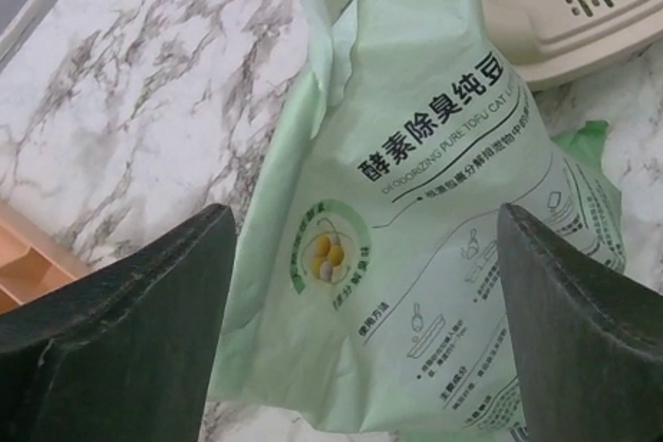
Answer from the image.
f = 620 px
The horizontal offset in the image from the tool tip to the litter box seen at (573, 17) is 11.5 cm right.
Right now, the bag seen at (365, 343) is 15.1 cm from the gripper tips.
The approach depth from the fingertips to the litter box seen at (573, 17) is about 21.1 cm.
